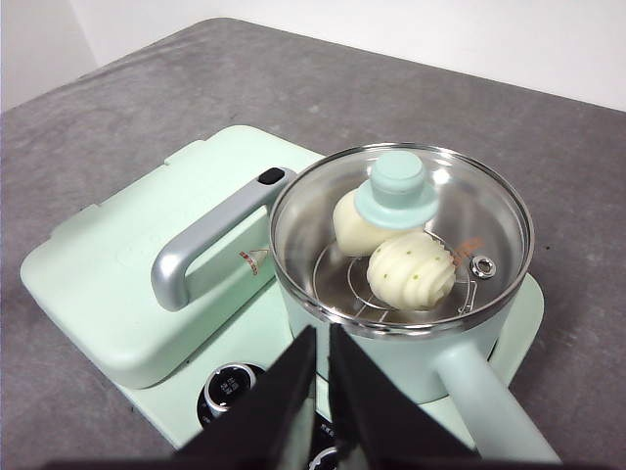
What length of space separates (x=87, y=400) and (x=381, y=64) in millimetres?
633

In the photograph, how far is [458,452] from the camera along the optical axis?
6.7 cm

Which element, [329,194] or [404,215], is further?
[329,194]

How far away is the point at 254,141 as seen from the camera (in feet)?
1.45

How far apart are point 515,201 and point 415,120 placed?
1.190 ft

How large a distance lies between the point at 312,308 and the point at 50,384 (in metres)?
0.27

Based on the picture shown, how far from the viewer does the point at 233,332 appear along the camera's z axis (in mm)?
325

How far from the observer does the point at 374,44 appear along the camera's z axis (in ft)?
2.50

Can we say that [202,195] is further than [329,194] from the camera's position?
Yes

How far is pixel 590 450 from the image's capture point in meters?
0.30

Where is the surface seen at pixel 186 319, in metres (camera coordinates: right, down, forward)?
(-0.091, 0.059, 0.300)

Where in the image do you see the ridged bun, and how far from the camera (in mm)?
(411,271), 271 mm

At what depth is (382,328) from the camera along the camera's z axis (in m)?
0.22

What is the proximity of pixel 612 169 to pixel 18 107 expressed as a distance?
34.27 inches

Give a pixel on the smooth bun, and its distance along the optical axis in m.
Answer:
(352, 223), 0.307 m

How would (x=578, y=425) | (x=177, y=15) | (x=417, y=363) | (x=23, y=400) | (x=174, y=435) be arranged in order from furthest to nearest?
(x=177, y=15)
(x=23, y=400)
(x=578, y=425)
(x=174, y=435)
(x=417, y=363)

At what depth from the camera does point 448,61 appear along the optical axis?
69.7cm

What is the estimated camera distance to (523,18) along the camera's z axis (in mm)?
592

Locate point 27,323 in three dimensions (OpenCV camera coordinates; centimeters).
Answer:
(-27.4, 8.4, 41.4)
